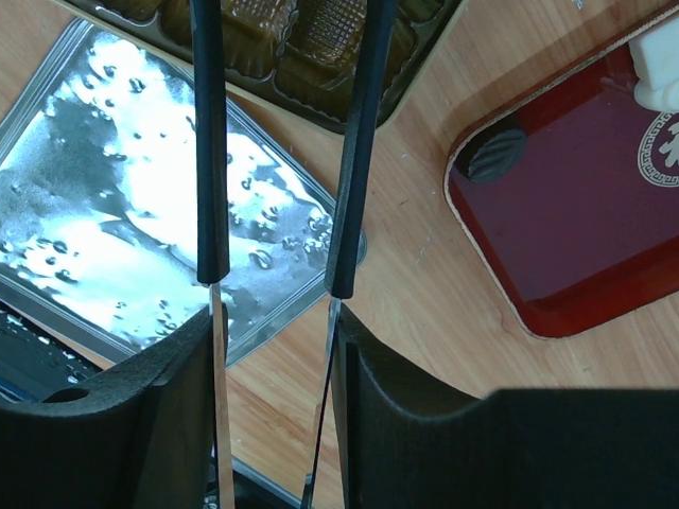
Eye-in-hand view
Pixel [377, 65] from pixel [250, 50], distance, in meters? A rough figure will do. Looks like 0.06 m.
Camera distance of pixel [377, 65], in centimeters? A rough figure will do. Pixel [377, 65] sits about 13 cm away.
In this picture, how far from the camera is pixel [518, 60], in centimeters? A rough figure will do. I'd say 22 cm.
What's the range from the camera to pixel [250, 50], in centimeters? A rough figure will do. Estimated at 17 cm.
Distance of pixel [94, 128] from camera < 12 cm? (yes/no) No
